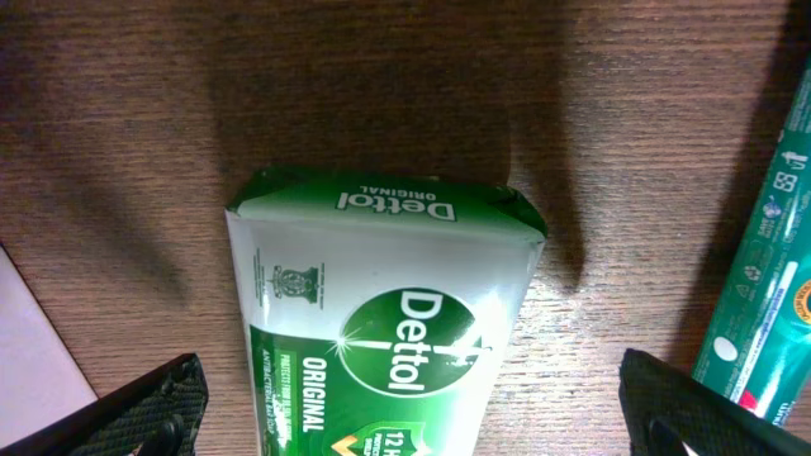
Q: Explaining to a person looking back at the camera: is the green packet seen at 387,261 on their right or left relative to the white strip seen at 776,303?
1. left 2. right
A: 2.
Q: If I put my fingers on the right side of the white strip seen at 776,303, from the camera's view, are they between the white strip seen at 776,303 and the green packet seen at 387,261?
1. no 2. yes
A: 1.
